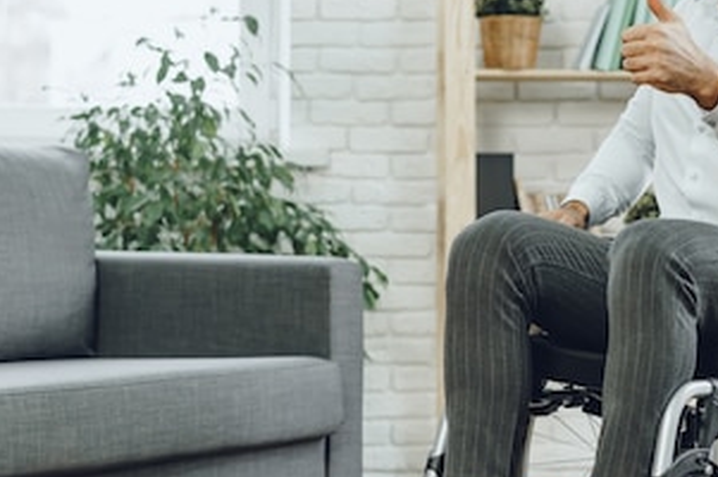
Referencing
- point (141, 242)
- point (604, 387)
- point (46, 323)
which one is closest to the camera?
point (604, 387)

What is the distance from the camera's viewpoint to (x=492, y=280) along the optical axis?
92.6 inches

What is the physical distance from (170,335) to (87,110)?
47.6 inches

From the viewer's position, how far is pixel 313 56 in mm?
4382

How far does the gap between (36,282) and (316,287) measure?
53 centimetres

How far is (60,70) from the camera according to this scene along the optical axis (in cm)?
452

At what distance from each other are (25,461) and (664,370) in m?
0.98

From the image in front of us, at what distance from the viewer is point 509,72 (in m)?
4.14

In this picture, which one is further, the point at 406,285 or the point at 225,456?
the point at 406,285

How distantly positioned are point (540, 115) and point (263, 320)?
1.39 meters

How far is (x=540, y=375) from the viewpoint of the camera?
2.39 meters

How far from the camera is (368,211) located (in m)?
4.38

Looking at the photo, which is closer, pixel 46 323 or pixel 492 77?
pixel 46 323

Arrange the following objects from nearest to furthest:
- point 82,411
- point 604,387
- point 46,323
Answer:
point 604,387
point 82,411
point 46,323

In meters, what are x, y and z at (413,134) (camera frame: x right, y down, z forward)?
(0.13, -0.25, 4.38)

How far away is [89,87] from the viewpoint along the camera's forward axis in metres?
4.51

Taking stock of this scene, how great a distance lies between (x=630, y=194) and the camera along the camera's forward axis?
2781 millimetres

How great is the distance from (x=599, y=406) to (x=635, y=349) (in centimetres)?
24

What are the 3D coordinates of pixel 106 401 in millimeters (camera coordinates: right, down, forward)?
(-378, 245, 2740)

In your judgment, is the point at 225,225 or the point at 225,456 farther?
the point at 225,225

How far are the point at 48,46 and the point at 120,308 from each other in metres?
1.30

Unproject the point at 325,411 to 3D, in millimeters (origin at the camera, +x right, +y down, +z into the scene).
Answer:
(-57, 298, 3113)

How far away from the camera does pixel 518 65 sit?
415 cm
